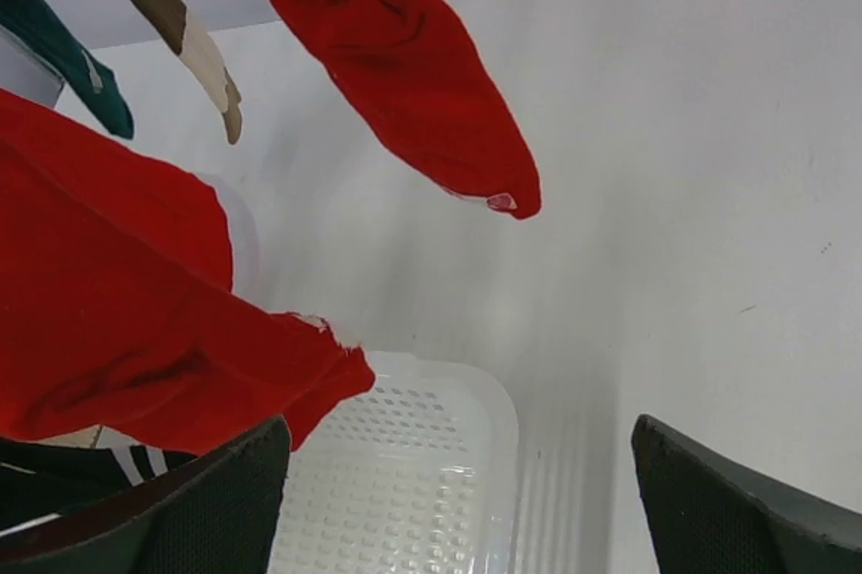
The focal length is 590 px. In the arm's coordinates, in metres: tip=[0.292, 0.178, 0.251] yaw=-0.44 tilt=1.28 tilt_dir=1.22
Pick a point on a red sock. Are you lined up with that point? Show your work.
Red sock: pixel (396, 48)
Where the gripper would land if it went straight down: (581, 523)
Gap right in the image ≈ -0.011 m
Gap up in the image ≈ 0.112 m
Image right, in the arm's axes = (cos(yaw), sin(yaw)) = (cos(-0.44), sin(-0.44)) = (0.905, -0.426)
Image up, in the arm's axes = (-sin(yaw), cos(yaw)) = (0.426, 0.905)
Move = gap right × image right + gap up × image up = -0.011 × (0.905, -0.426) + 0.112 × (0.426, 0.905) = (0.038, 0.106) m
New position = tip + move = (0.292, 0.178) + (0.038, 0.106) = (0.330, 0.284) m
Length of the move = √(0.038² + 0.106²) = 0.113 m
Lined up (within 0.02 m)? 0.113 ≥ 0.02, so no
